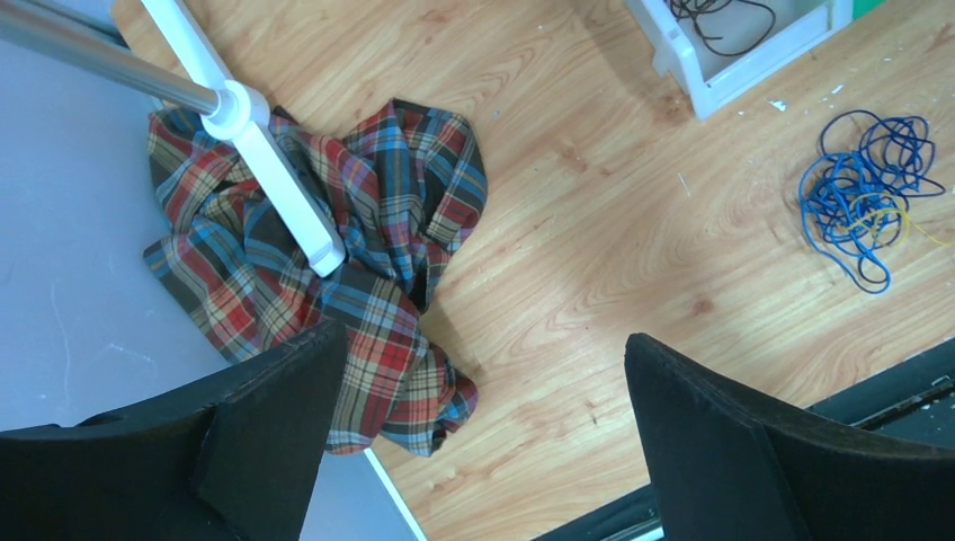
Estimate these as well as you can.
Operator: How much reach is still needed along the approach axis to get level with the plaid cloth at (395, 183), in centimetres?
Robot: 24.2 centimetres
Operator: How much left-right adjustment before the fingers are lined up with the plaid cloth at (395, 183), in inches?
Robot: left by 3.2 inches
